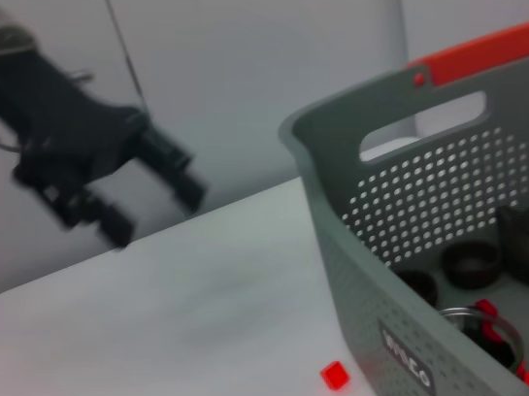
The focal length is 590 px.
- Grasp planning: width of the red block located at (x=335, y=375)?
- 1.8 cm
- Checking: how far is the red block located at (x=335, y=375) from my camera right now?
- 45.3 cm
